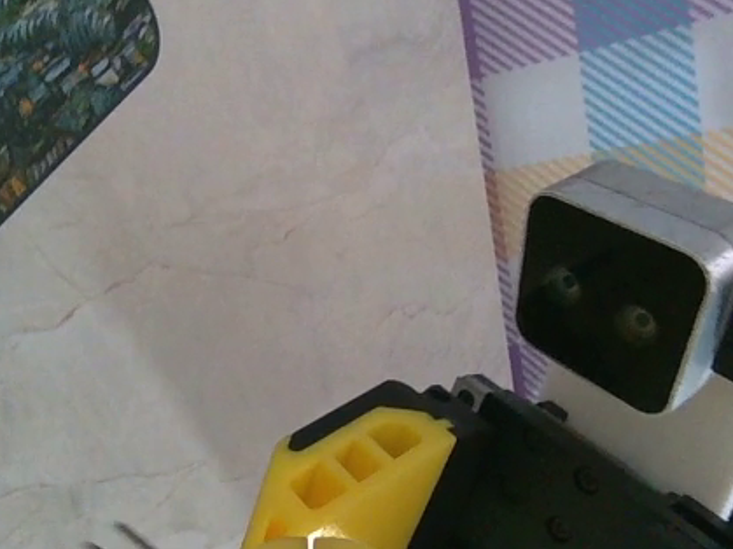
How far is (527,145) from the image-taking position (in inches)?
26.31

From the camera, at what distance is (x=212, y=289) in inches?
11.72

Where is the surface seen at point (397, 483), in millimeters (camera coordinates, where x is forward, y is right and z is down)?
(152, 7, 47)

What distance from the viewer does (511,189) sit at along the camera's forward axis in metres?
0.68

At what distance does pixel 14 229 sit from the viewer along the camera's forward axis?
0.710ft

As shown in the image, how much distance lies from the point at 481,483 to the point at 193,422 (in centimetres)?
14.1

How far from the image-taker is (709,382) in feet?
0.49

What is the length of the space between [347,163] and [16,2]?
0.28 metres

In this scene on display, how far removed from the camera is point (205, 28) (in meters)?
0.31

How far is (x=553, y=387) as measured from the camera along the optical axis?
18.8cm

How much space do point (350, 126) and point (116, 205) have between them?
19.5 centimetres

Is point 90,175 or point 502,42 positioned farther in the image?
point 502,42

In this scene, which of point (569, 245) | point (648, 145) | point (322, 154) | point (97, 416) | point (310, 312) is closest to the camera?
point (569, 245)

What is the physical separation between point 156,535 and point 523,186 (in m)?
0.52

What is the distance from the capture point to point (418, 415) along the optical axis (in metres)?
0.17

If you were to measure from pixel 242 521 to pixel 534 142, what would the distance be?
1.582 feet

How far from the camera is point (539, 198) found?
147 millimetres

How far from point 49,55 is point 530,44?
0.57m

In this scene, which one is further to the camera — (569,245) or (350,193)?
(350,193)

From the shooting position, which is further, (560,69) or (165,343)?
(560,69)

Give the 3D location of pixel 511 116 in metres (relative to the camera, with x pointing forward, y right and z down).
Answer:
(0.669, 0.135, -0.148)

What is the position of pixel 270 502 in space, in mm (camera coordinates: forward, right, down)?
(144, -21, 49)

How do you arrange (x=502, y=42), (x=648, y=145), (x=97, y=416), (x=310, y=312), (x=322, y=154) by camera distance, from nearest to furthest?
(x=97, y=416) → (x=310, y=312) → (x=322, y=154) → (x=648, y=145) → (x=502, y=42)
